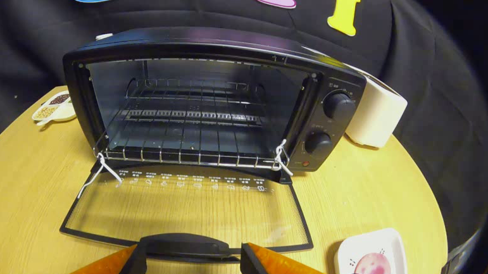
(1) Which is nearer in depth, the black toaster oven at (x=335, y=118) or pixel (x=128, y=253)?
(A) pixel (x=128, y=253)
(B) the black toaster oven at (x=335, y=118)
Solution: (A)
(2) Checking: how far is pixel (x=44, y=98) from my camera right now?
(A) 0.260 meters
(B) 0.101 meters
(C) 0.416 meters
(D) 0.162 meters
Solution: (C)
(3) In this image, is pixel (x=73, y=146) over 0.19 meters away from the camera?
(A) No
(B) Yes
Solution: (B)
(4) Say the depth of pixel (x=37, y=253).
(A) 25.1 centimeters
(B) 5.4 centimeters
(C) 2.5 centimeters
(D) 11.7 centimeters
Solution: (D)
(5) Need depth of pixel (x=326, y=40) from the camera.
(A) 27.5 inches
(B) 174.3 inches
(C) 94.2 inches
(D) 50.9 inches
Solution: (A)
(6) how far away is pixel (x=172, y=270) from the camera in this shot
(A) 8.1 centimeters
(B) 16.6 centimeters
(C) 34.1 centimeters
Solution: (B)
